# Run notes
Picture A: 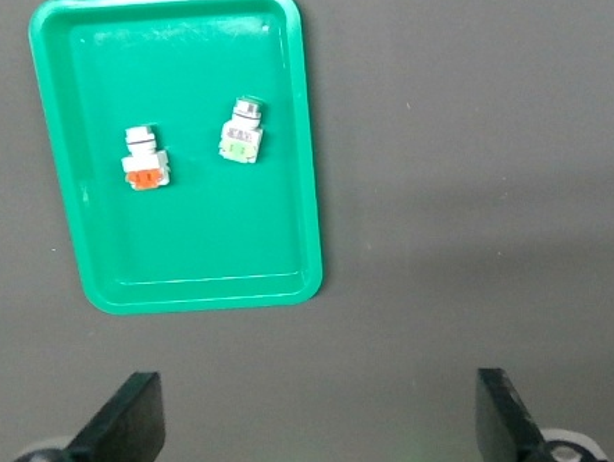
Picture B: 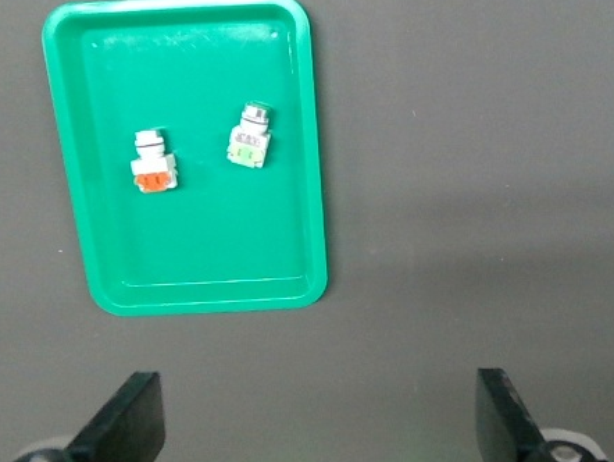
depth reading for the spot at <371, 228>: 60.0 cm
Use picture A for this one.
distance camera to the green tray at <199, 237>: 61.2 cm
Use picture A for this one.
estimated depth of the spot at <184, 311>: 61.5 cm
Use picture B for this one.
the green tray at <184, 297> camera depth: 62.3 cm
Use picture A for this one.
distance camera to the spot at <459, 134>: 55.5 cm
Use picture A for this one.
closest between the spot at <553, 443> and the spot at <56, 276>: the spot at <553, 443>
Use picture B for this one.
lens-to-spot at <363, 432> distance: 68.2 cm
